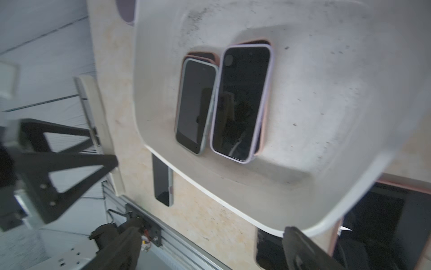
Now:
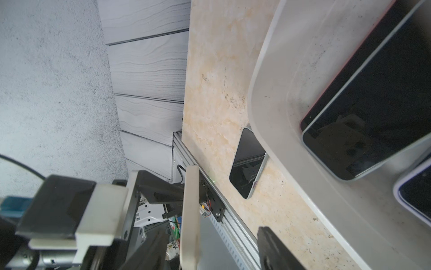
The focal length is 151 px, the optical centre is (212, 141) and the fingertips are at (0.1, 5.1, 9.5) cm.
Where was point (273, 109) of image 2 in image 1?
[157, 127]
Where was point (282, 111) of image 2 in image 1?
[162, 126]
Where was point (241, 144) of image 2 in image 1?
[154, 162]
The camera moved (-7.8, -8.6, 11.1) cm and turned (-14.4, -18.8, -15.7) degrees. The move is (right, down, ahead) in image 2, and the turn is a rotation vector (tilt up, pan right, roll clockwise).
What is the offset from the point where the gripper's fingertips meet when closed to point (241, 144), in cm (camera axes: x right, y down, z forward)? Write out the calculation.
Same point in image 1: (154, 162)
Lens distortion: small
With the camera's turn undone = (154, 162) rotated by (14.4, 18.8, 15.7) degrees = (207, 115)
Disparity in x = 207 − 241 = -34 px
Pixels from centre = 207 − 212 = -5 px
Depth = (focal length × move right − pixels from centre × move ahead) ÷ disparity = (151 × (-7.8) − (-5) × 11.1) ÷ (-34) = (-1177.8 − (-55.5)) ÷ (-34) = -1122.3 ÷ (-34) = 33.0 cm
Right of the camera = (x − centre x) × depth ÷ focal length = (241 − 212) × 33.0 ÷ 151 = 6.3 cm
Down from the camera = (y − centre y) × depth ÷ focal length = (144 − 141) × 33.0 ÷ 151 = 0.7 cm
Offset = (right, down, depth) − fingertips = (6.3, 0.7, 33.0) − (0.1, 5.1, 9.5) = (6.2, -4.4, 23.5) cm
Between the fingers? no
